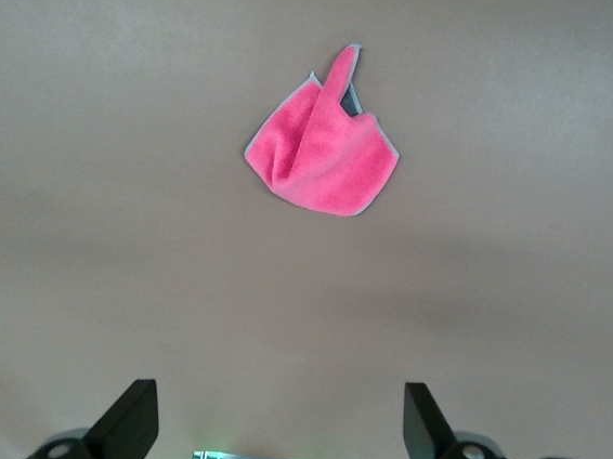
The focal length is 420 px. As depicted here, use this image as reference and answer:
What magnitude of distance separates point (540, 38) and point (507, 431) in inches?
23.60

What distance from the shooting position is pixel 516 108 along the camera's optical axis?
21.55 inches

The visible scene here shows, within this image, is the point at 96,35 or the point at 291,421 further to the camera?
the point at 291,421

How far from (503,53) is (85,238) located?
2.009 feet

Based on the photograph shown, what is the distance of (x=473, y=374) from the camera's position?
25.63 inches

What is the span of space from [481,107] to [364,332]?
1.171 feet

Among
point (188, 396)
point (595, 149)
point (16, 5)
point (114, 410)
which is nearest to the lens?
point (114, 410)

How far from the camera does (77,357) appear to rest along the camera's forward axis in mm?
641

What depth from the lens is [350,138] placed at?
1.718ft

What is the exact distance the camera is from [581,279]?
61.0 centimetres

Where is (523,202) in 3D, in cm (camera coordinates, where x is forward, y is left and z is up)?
(58.0, -30.4, 3.7)

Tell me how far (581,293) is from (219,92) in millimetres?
595

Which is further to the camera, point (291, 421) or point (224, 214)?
point (291, 421)

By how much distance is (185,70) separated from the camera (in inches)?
21.06

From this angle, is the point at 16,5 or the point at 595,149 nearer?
the point at 16,5

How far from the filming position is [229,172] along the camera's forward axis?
569 millimetres

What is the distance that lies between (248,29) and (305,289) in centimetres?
35.4

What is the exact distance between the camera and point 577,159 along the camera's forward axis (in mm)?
565

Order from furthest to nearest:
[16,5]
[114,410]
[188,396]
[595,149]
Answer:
[188,396] > [595,149] > [16,5] > [114,410]

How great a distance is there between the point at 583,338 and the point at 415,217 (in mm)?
338

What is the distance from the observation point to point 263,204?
1.904ft

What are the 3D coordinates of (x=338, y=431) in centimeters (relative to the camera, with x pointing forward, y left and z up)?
(67.8, -5.2, -33.2)

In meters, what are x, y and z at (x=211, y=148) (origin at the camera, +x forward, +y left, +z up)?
(0.561, 0.126, 0.107)
